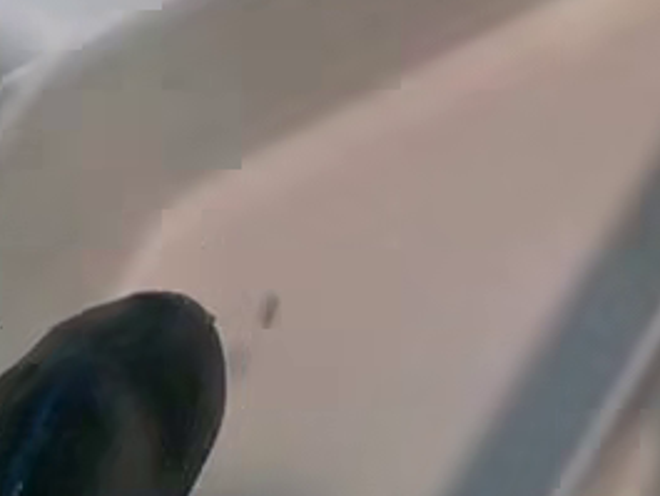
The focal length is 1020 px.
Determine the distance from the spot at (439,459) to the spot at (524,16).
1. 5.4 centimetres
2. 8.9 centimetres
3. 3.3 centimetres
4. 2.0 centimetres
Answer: 1
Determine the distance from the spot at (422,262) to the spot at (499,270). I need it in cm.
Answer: 0.9 centimetres.
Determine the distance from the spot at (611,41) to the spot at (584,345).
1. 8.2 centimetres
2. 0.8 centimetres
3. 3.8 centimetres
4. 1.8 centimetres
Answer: 3
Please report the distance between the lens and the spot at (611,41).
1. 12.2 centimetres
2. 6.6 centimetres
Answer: 1
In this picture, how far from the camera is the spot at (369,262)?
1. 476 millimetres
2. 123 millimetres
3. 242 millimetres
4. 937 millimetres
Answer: 2
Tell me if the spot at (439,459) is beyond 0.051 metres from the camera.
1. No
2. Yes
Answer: 2
